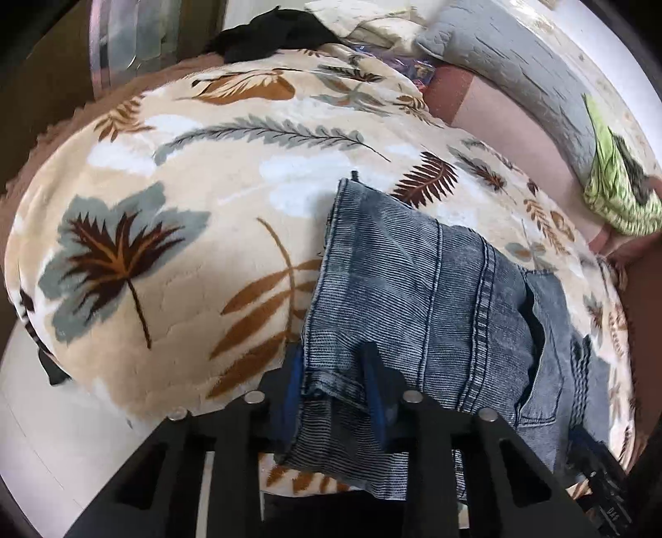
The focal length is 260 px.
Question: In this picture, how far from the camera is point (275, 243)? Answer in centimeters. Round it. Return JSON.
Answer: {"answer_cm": 16}

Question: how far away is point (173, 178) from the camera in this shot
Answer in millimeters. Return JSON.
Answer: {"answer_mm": 162}

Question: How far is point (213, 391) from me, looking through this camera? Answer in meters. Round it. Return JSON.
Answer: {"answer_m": 0.11}

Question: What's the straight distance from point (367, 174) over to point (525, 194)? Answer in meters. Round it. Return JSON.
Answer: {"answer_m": 0.44}

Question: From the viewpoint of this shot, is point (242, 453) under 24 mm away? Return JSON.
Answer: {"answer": false}

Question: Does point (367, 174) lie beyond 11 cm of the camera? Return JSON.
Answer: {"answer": true}

